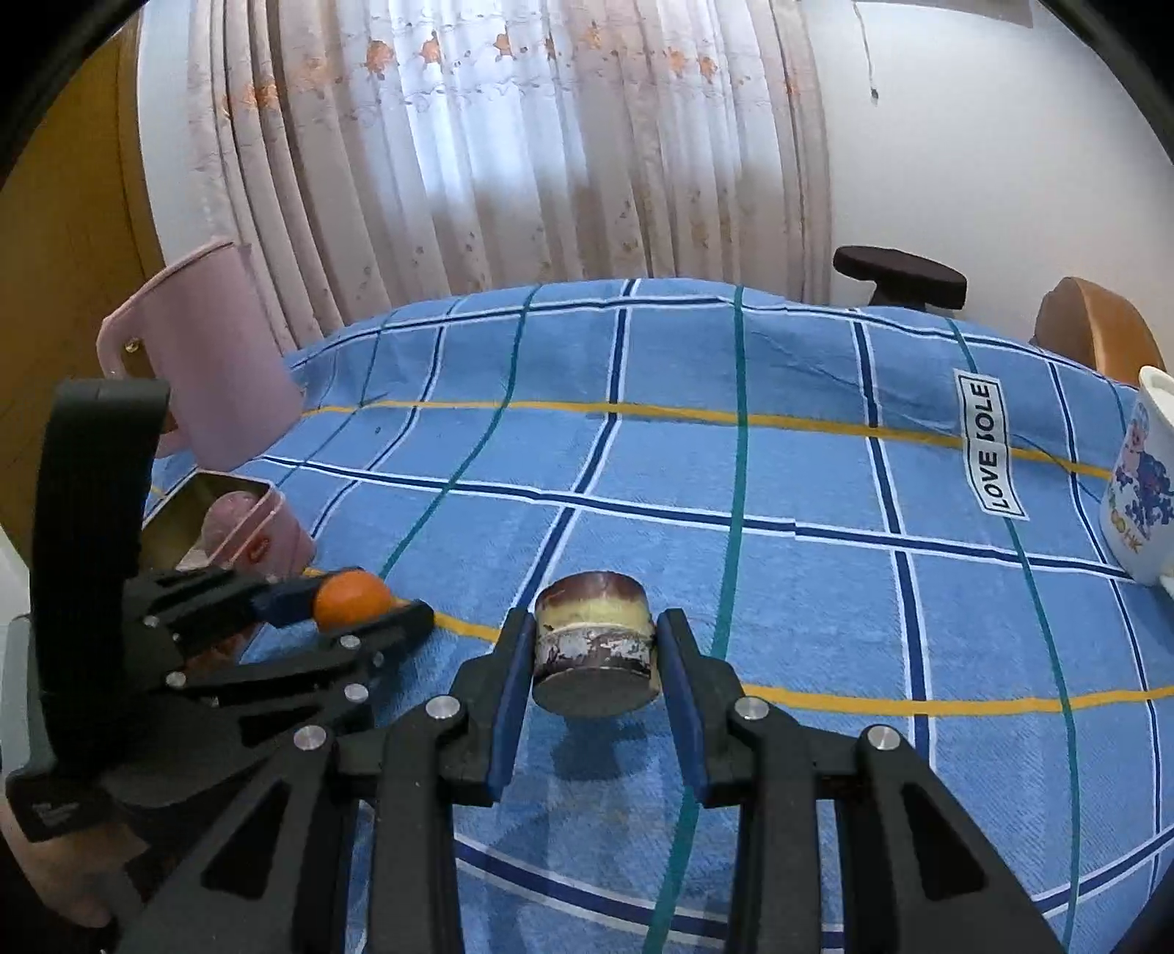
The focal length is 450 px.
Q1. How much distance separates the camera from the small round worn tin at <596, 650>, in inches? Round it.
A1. Around 4in.

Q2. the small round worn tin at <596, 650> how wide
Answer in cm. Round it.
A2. My estimate is 3cm.

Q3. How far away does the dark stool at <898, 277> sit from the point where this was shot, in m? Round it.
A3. Close to 1.28m.

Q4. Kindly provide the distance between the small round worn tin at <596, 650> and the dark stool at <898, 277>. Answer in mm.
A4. 1911mm or so.

